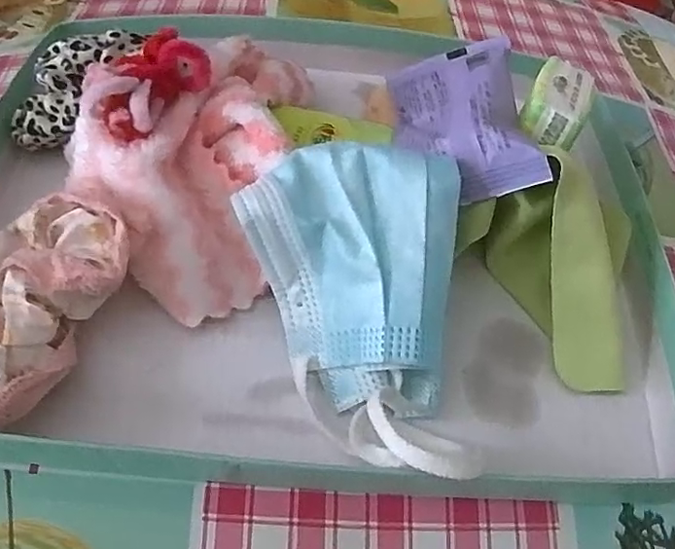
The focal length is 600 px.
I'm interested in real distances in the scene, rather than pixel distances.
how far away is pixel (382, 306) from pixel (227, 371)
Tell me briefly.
Approximately 60 mm.

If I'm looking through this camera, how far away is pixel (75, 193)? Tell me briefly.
Pixel (75, 193) sits about 205 mm away.

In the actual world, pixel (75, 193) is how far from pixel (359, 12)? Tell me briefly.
roughly 236 mm

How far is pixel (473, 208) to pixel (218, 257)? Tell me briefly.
92 mm or so.

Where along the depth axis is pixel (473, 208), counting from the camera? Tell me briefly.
I'd estimate 212 mm.

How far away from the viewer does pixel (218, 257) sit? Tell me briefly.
211 mm or so.

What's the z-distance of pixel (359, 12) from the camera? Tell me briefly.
Somewhere near 361 mm.

